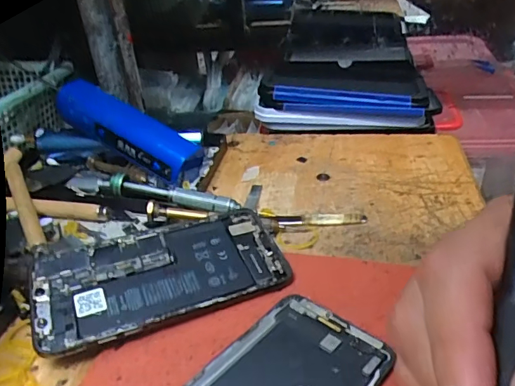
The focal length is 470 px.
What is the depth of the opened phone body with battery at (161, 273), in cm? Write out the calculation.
Edges: (29, 306), (287, 259)
True size: about 15.3 cm
Size in pixels = sqrt((287 - 29)^2 + (306 - 259)^2) = 262 px
Distance = focal length * true size / size in pixels = 470 * 15.3 / 262 = 27.4 cm
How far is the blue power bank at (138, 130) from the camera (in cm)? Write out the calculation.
Edges: (59, 88), (196, 168)
True size: about 13.2 cm
Size in pixels = sqrt((196 - 59)^2 + (168 - 88)^2) = 159 px
Distance = focal length * true size / size in pixels = 470 * 13.2 / 159 = 39.0 cm
